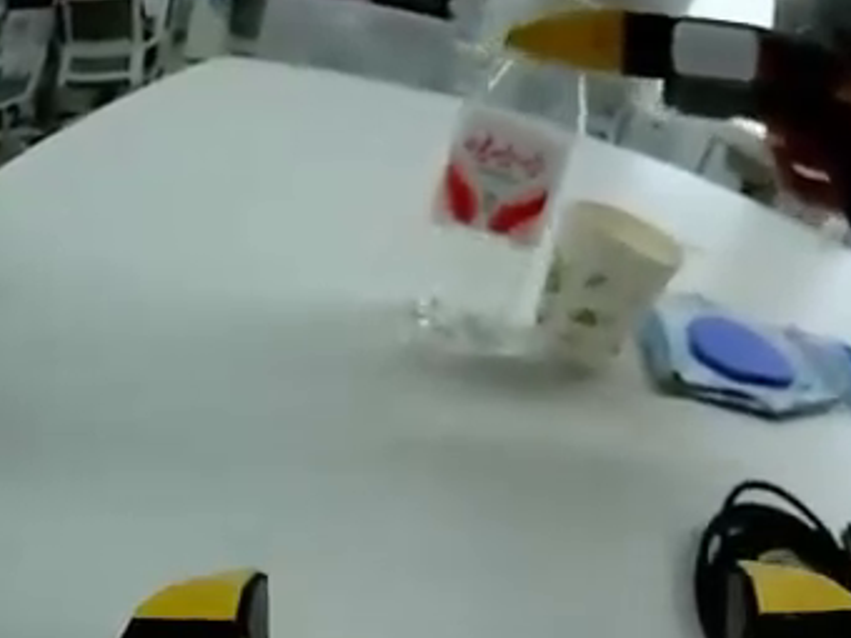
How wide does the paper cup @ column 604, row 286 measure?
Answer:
about 5.4cm
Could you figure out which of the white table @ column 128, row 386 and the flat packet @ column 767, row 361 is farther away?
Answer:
the flat packet
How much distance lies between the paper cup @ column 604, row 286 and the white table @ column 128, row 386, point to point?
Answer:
about 22.7cm
